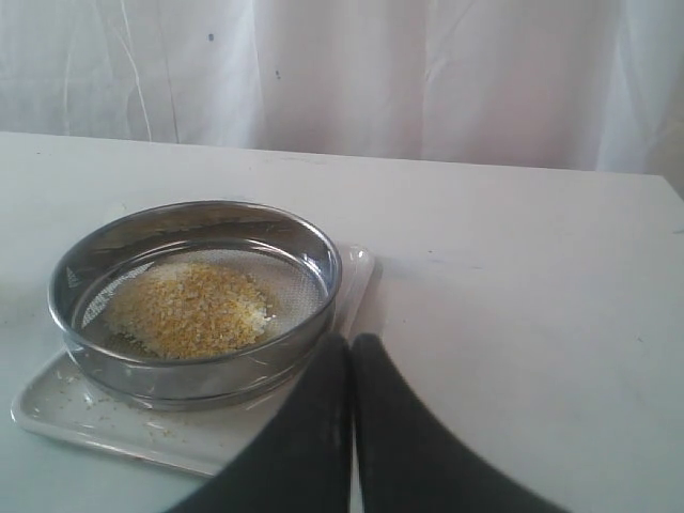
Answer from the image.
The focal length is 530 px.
1. From the fingertips, how far forward (along the gripper axis) is the sieve at (193, 300)? Tell me briefly.
24.4 cm forward.
2. Which side of the fingers is the sieve at (193, 300) on, and how far over? Answer in a sentence.
It's 10.6 cm to the left.
